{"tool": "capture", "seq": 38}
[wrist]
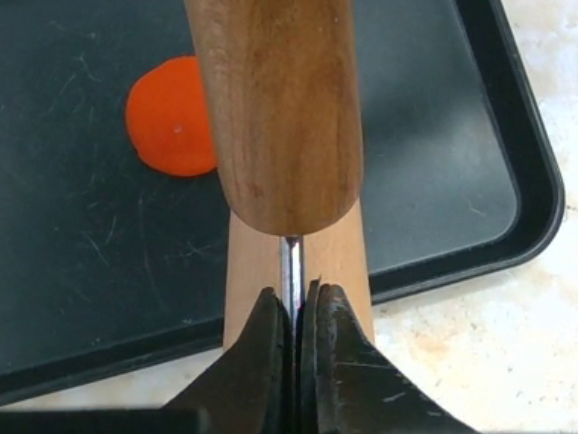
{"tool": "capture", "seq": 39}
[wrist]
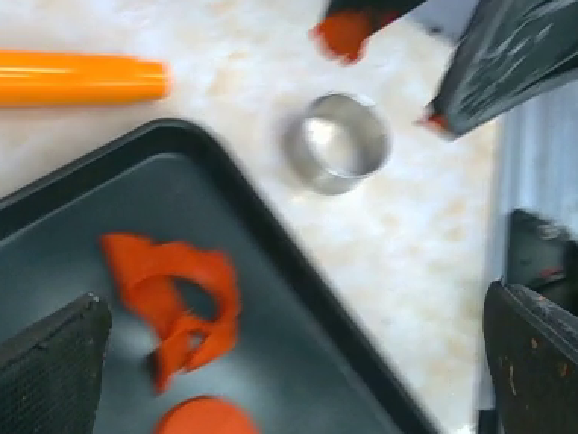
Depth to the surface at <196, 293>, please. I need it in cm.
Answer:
42.1cm
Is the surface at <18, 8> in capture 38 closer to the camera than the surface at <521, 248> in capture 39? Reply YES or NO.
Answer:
YES
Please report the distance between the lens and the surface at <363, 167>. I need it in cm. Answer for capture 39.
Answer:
50.9cm
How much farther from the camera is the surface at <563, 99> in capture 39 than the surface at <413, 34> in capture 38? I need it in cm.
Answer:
26.9cm
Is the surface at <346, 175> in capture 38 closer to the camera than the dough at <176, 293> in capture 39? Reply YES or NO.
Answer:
YES
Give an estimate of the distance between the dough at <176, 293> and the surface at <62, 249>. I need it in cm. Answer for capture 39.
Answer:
7.3cm
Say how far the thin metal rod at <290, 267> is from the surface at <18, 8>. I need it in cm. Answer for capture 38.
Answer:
31.5cm
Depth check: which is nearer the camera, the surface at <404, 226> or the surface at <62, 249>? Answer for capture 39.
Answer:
the surface at <62, 249>
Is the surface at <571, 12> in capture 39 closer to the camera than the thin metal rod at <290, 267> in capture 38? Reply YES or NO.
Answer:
NO
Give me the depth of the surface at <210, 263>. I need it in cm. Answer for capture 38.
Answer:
35.0cm
